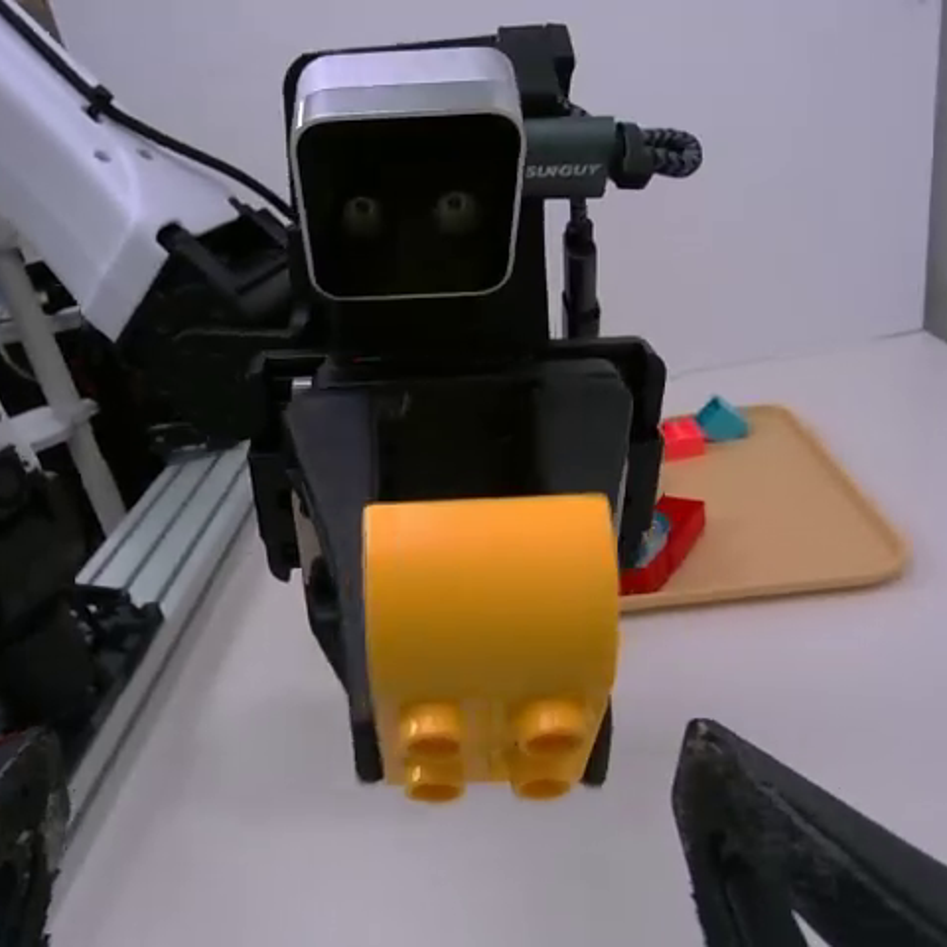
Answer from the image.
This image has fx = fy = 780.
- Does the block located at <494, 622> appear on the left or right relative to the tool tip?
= right
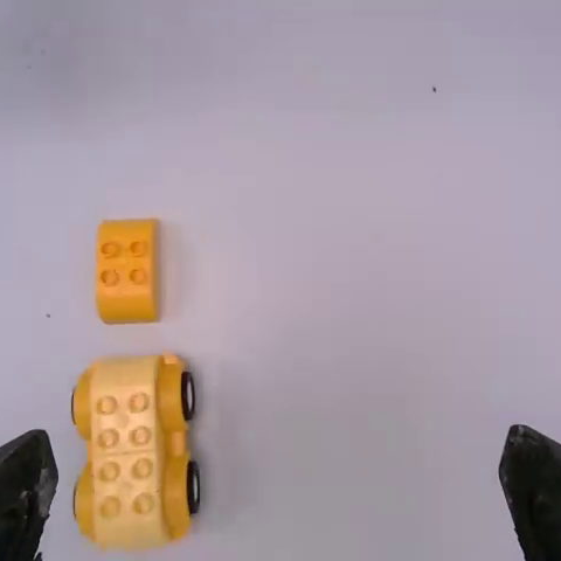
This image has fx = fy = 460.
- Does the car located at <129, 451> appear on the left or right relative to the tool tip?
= left
